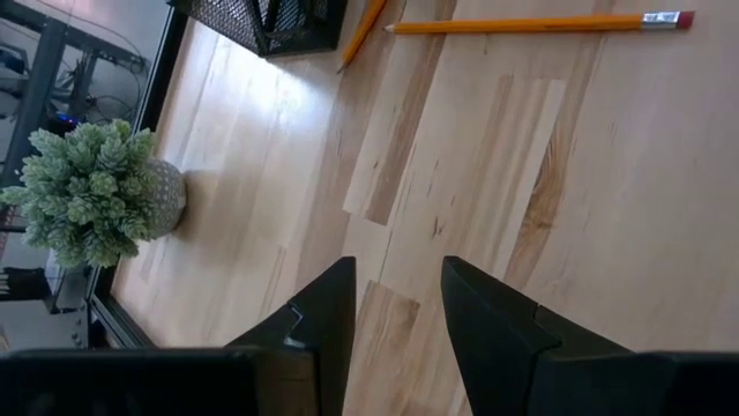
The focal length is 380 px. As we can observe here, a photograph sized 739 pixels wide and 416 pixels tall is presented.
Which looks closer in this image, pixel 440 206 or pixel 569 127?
pixel 569 127

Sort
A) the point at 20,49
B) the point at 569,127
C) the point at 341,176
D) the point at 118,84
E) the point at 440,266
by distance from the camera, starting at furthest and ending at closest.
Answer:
the point at 118,84
the point at 20,49
the point at 341,176
the point at 440,266
the point at 569,127

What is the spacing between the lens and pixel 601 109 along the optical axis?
0.633ft

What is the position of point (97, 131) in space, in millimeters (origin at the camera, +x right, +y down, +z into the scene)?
(-263, -77, 355)

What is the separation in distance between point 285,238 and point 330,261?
2.21 inches

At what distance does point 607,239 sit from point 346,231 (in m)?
0.166

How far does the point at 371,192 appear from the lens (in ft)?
0.895

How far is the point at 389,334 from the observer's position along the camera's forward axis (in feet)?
0.804

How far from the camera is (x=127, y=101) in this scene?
9.602 feet

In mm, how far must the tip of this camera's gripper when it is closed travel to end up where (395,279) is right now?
142

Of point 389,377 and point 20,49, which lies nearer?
point 389,377

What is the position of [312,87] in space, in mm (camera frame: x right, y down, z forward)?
(-53, -109, 329)

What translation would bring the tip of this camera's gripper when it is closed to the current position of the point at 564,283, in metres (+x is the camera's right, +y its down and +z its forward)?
(0.089, 0.018, 0.082)

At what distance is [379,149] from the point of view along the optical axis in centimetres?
27.5

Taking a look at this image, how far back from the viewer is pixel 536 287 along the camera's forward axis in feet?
0.652

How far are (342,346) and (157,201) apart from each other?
0.373m

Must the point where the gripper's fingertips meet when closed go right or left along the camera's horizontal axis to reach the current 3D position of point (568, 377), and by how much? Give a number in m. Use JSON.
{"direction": "right", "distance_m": 0.017}

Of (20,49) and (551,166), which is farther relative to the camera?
(20,49)

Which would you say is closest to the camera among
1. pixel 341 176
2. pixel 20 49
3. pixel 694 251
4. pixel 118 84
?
pixel 694 251

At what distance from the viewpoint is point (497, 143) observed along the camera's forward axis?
223 mm

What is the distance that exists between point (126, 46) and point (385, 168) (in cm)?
357.7

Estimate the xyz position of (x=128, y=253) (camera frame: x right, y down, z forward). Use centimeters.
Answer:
(-24.5, 4.3, 37.3)

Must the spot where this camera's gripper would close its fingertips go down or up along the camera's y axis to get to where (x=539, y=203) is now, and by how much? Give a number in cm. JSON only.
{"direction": "up", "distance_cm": 2.3}

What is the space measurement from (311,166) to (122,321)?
34.3cm

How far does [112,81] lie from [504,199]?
3.498 meters

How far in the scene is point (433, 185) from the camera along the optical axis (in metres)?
0.244

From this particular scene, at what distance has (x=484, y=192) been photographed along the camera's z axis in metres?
0.223
